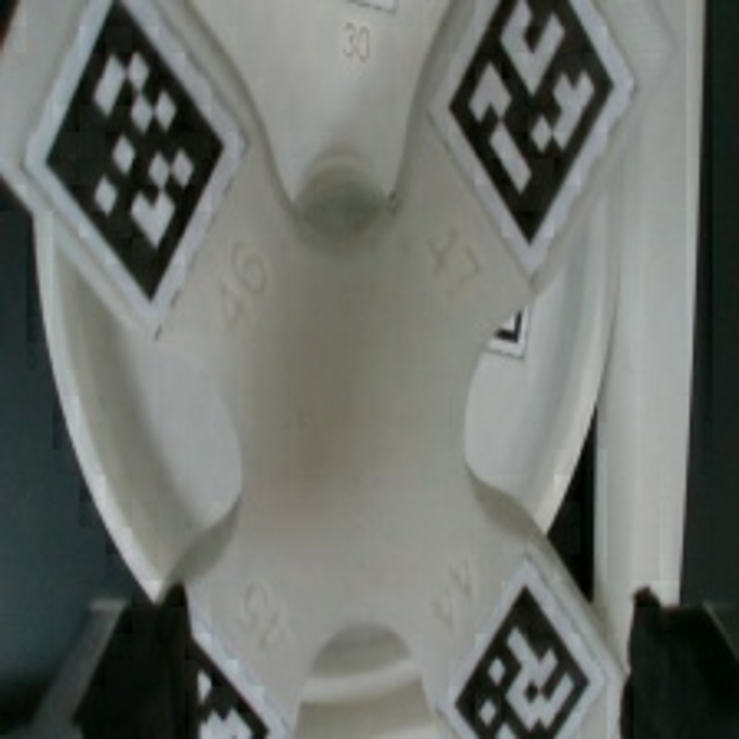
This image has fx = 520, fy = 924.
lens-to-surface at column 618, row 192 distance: 189 mm
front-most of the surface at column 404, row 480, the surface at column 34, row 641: the surface at column 404, row 480
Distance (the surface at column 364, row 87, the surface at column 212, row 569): 121 mm
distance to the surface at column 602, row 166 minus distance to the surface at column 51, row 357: -106 mm
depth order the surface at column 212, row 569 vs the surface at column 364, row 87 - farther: the surface at column 364, row 87
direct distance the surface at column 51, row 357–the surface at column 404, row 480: 162 mm
